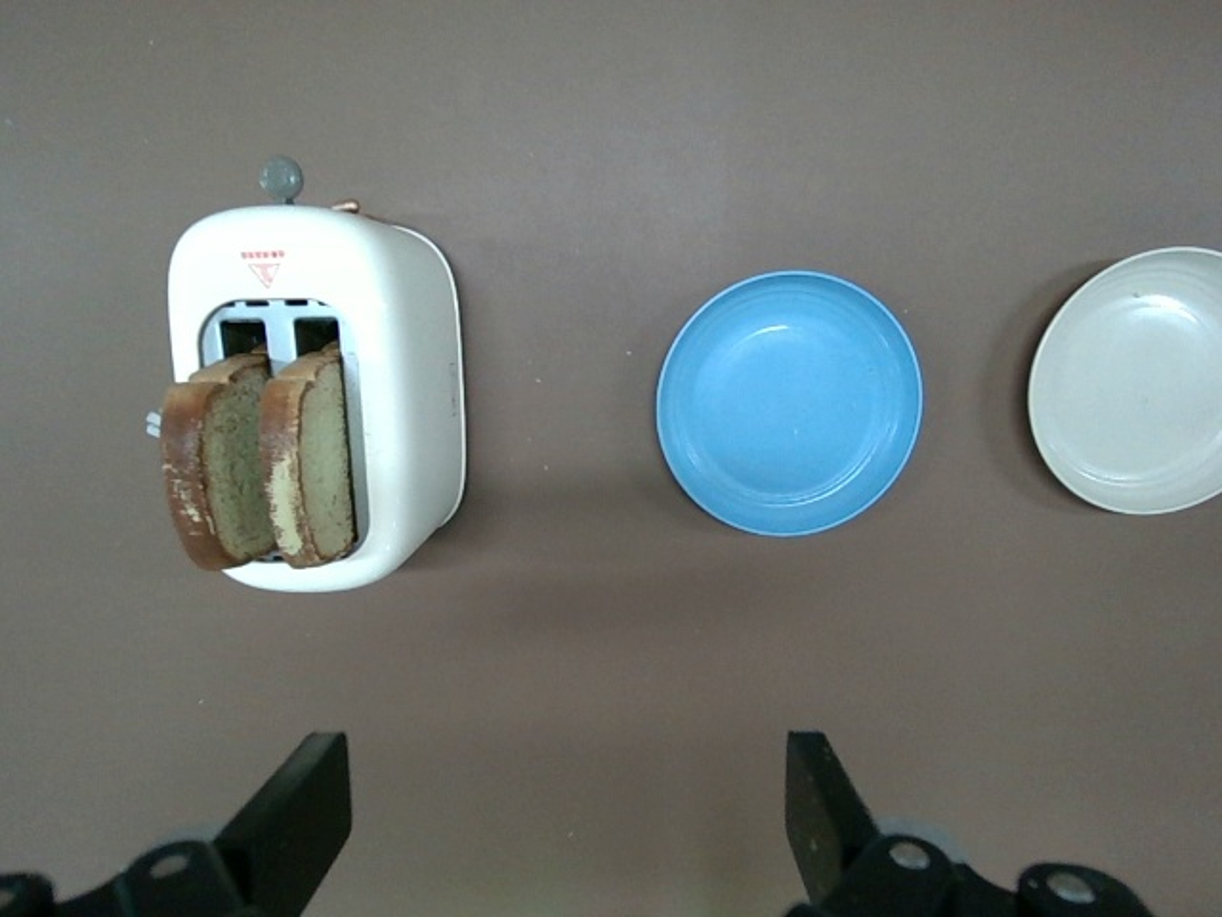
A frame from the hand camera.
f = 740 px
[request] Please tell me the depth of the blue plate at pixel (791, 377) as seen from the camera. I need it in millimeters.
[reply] Approximately 560 mm
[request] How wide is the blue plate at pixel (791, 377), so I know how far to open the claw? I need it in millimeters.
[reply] Approximately 195 mm
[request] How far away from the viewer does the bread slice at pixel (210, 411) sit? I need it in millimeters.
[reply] Approximately 355 mm
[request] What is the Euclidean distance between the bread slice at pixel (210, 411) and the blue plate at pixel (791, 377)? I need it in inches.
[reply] Approximately 15.3 in
